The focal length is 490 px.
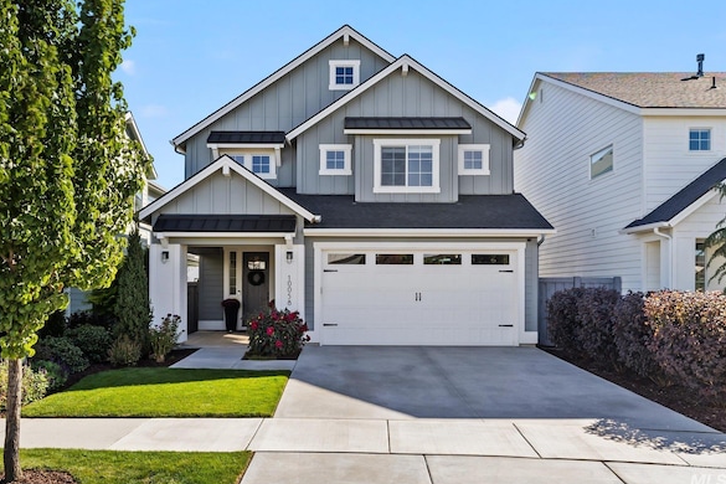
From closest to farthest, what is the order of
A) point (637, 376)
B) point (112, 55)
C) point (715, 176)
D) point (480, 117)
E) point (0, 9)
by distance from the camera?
point (0, 9)
point (112, 55)
point (637, 376)
point (715, 176)
point (480, 117)

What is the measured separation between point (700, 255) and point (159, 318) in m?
12.9

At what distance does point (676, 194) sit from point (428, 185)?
6032 millimetres

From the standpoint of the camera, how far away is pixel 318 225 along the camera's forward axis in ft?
40.0

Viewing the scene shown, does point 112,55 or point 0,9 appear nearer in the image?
point 0,9

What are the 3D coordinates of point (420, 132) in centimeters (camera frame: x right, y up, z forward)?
(153, 294, 1322)

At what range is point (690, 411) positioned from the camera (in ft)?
23.3

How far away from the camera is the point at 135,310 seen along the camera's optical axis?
10.5m

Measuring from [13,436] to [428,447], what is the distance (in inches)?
160

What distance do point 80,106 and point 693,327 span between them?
8138mm

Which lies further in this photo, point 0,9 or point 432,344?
point 432,344

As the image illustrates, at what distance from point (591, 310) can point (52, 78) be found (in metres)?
9.75

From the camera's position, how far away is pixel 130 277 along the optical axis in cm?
1051

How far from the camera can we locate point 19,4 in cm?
422

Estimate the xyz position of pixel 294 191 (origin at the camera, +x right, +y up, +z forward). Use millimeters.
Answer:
(-2002, 1476, 14457)

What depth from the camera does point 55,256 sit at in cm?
394

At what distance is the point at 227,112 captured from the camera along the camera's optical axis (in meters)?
15.5

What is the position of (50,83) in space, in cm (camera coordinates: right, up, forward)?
(-252, 128, 396)

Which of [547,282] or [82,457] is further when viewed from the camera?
[547,282]

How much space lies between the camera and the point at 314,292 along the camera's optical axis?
40.5 ft

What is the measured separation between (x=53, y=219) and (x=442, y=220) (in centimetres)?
977

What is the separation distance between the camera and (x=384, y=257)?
41.1ft

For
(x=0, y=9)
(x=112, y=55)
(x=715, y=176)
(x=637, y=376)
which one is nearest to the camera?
(x=0, y=9)
